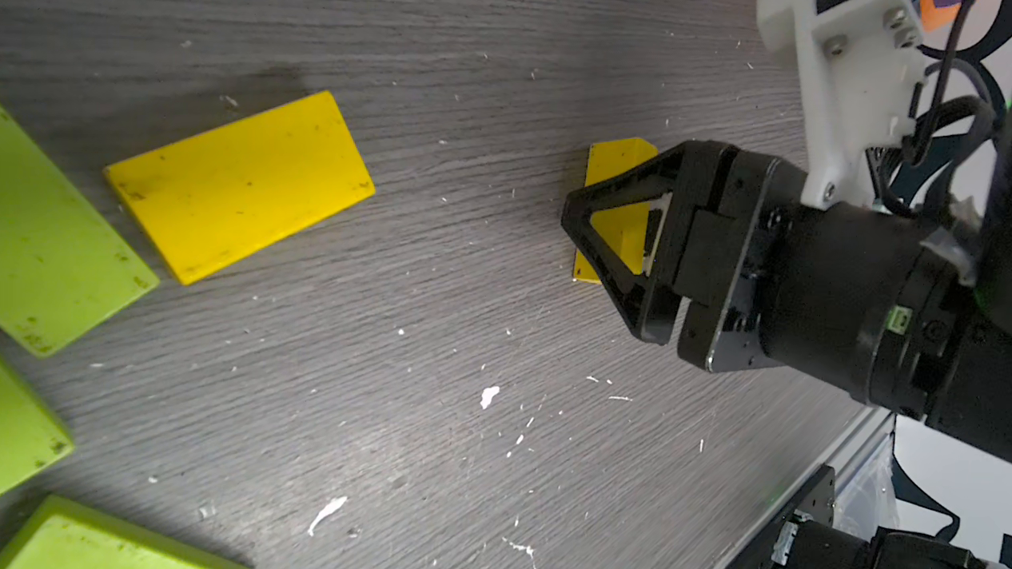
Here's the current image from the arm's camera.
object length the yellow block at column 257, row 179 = 5.9 cm
